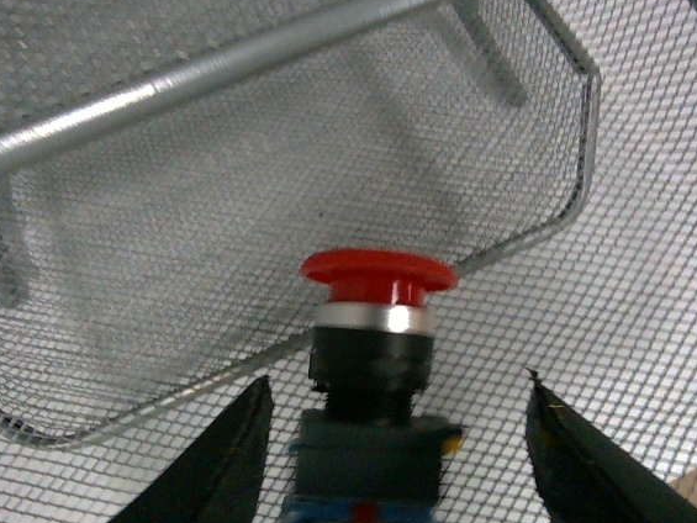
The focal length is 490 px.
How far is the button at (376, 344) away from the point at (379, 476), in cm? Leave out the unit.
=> 3
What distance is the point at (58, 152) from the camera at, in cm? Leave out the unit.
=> 10
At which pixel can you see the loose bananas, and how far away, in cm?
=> Not in the image
